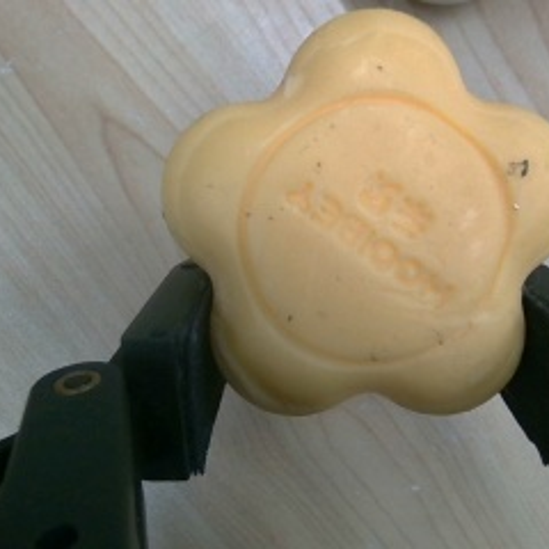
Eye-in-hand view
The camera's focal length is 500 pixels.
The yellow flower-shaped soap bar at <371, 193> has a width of 6 centimeters.
